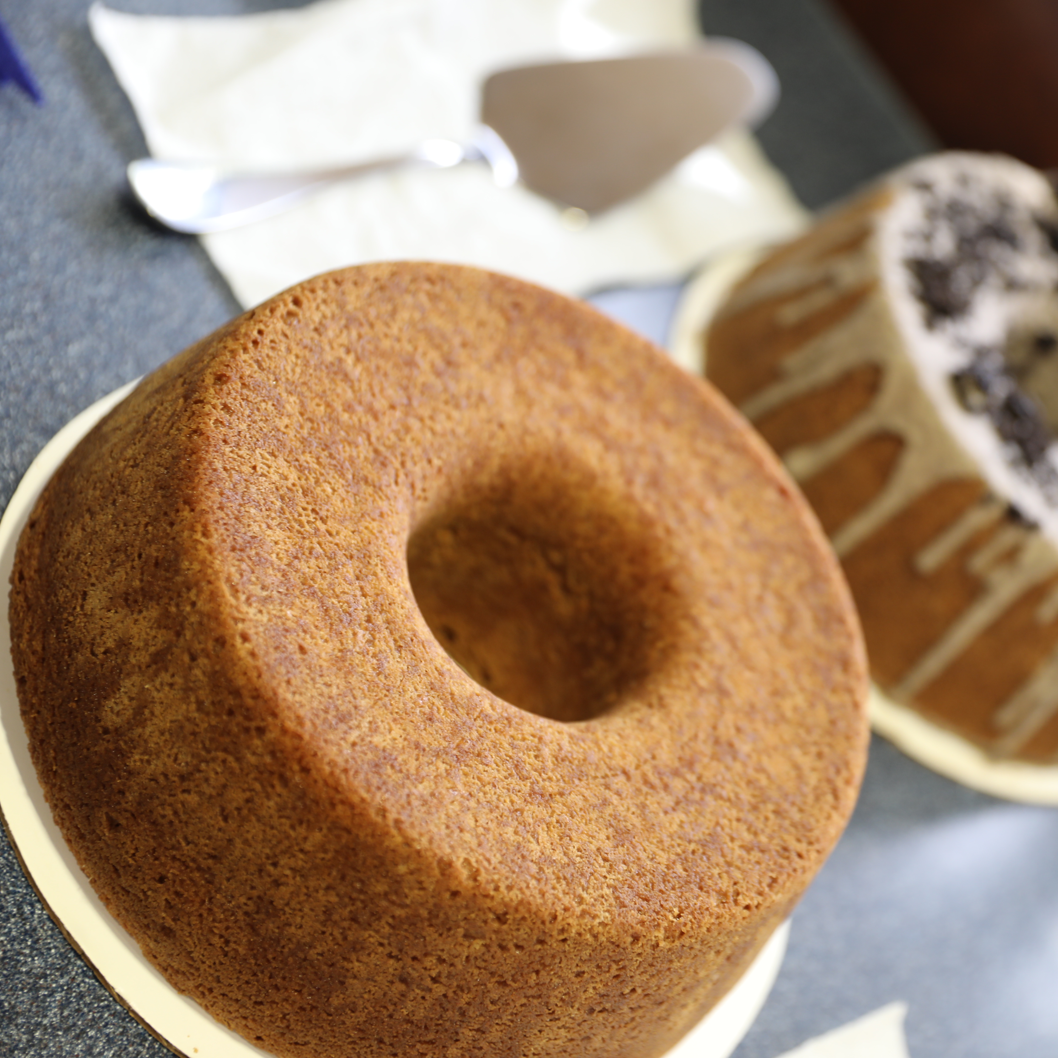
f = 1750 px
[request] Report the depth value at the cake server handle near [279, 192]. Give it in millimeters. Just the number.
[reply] 609
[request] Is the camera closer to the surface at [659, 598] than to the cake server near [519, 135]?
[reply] yes
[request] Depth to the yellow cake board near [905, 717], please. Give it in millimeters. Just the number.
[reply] 692
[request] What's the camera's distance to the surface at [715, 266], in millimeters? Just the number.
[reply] 756
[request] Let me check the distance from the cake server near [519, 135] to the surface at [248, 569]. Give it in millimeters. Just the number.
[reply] 265
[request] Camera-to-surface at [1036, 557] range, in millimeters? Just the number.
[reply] 650
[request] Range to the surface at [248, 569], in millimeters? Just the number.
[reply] 452
